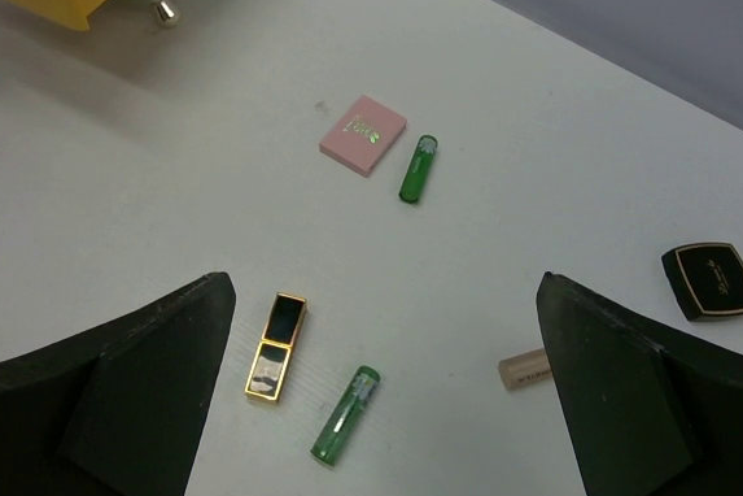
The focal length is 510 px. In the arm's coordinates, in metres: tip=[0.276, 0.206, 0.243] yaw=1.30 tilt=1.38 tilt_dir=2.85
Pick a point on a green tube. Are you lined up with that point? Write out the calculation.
Green tube: pixel (345, 416)
Going straight down, the gripper lands at: (345, 410)
Gap right in the image: about 0.000 m
Gap up in the image: about -0.004 m
Image right, in the arm's axes = (cos(yaw), sin(yaw)) = (cos(1.30), sin(1.30)) = (0.267, 0.964)
Image up, in the arm's axes = (-sin(yaw), cos(yaw)) = (-0.964, 0.267)
Move = gap right * image right + gap up * image up = 0.000 * (0.267, 0.964) + (-0.004) * (-0.964, 0.267) = (0.004, -0.001) m
Target = tip + move = (0.276, 0.206) + (0.004, -0.001) = (0.280, 0.205) m
Length of the move = sqrt(0.004^2 + (-0.001)^2) = 0.004 m
Lined up (within 0.02 m)? 0.004 < 0.02, so yes
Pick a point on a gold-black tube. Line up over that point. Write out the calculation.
Gold-black tube: pixel (275, 347)
Going straight down, the gripper lands at: (345, 410)
Gap right in the image: about -0.051 m
Gap up in the image: about 0.040 m
Image right, in the arm's axes = (cos(yaw), sin(yaw)) = (cos(1.30), sin(1.30)) = (0.267, 0.964)
Image up, in the arm's axes = (-sin(yaw), cos(yaw)) = (-0.964, 0.267)
Move = gap right * image right + gap up * image up = -0.051 * (0.267, 0.964) + 0.040 * (-0.964, 0.267) = (-0.052, -0.038) m
Target = tip + move = (0.276, 0.206) + (-0.052, -0.038) = (0.224, 0.168) m
Length of the move = sqrt((-0.052)^2 + (-0.038)^2) = 0.064 m
Lined up before the move (within 0.02 m)? 0.064 >= 0.02, so no
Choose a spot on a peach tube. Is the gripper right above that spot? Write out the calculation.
Peach tube: pixel (527, 369)
Going straight down, the gripper lands at: (345, 410)
Gap right in the image: about 0.134 m
Gap up in the image: about 0.033 m
Image right, in the arm's axes = (cos(yaw), sin(yaw)) = (cos(1.30), sin(1.30)) = (0.267, 0.964)
Image up, in the arm's axes = (-sin(yaw), cos(yaw)) = (-0.964, 0.267)
Move = gap right * image right + gap up * image up = 0.134 * (0.267, 0.964) + 0.033 * (-0.964, 0.267) = (0.004, 0.138) m
Target = tip + move = (0.276, 0.206) + (0.004, 0.138) = (0.280, 0.344) m
Length of the move = sqrt(0.004^2 + 0.138^2) = 0.138 m
Lined up (within 0.02 m)? 0.138 >= 0.02, so no
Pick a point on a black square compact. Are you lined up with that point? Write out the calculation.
Black square compact: pixel (711, 281)
Going straight down, the gripper lands at: (345, 410)
Gap right in the image: about 0.305 m
Gap up in the image: about 0.110 m
Image right, in the arm's axes = (cos(yaw), sin(yaw)) = (cos(1.30), sin(1.30)) = (0.267, 0.964)
Image up, in the arm's axes = (-sin(yaw), cos(yaw)) = (-0.964, 0.267)
Move = gap right * image right + gap up * image up = 0.305 * (0.267, 0.964) + 0.110 * (-0.964, 0.267) = (-0.025, 0.323) m
Target = tip + move = (0.276, 0.206) + (-0.025, 0.323) = (0.251, 0.529) m
Length of the move = sqrt((-0.025)^2 + 0.323^2) = 0.324 m
Lined up (within 0.02 m)? 0.324 >= 0.02, so no
